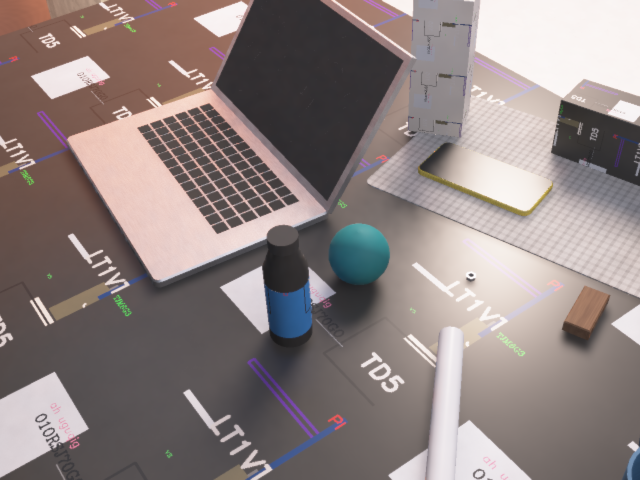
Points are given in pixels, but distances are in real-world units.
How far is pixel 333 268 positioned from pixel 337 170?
14.6 centimetres

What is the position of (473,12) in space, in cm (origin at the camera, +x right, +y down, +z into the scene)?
(18.3, -27.1, 96.7)

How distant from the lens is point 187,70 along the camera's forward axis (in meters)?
1.249

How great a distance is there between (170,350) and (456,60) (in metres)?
0.502

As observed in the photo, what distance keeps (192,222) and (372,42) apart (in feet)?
0.981

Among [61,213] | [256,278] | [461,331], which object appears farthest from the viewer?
[61,213]

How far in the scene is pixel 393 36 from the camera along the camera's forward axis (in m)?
1.301

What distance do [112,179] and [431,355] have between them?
47.7cm

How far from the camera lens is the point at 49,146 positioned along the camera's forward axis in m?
1.111

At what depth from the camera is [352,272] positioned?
33.54 inches

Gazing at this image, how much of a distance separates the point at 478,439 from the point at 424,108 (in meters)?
0.485

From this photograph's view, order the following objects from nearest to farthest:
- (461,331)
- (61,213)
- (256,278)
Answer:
(461,331) → (256,278) → (61,213)

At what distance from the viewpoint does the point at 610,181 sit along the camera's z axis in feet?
3.295

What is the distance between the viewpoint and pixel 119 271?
0.920 metres

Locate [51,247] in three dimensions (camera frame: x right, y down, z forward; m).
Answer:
(-0.321, 0.009, 0.955)

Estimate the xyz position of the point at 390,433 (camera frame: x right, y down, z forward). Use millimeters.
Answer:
(65, 179, 747)

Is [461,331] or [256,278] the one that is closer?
[461,331]

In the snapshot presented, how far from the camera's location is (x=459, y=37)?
0.989 meters

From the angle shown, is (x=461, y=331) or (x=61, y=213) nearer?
(x=461, y=331)

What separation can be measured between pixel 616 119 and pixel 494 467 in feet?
1.526

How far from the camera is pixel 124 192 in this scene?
1009 millimetres

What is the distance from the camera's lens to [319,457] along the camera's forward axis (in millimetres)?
731
